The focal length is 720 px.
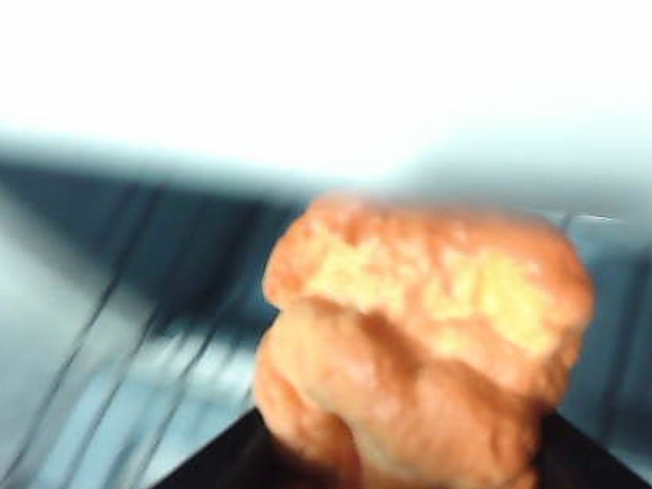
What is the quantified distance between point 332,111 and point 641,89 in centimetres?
6.1

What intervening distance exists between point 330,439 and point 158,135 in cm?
10.6

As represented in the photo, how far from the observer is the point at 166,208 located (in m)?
0.266

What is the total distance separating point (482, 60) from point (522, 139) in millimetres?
21

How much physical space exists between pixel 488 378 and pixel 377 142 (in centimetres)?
7.1

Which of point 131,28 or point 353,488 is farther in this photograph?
point 131,28

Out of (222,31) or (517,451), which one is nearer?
(517,451)

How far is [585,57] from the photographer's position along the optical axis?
11.6 centimetres

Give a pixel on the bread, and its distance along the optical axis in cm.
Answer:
(424,349), 9.8 cm

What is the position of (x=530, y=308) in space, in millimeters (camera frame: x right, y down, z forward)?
(27, 9, 96)

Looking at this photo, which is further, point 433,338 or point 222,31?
point 222,31

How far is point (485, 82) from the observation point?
129mm

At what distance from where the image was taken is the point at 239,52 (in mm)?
145

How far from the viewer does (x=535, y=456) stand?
0.332 feet

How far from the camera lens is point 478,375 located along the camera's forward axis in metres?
0.096

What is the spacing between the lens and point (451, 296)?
0.324 feet

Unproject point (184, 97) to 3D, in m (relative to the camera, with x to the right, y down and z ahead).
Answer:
(-0.031, -0.033, 0.164)

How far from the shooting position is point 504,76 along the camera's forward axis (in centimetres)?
12.6
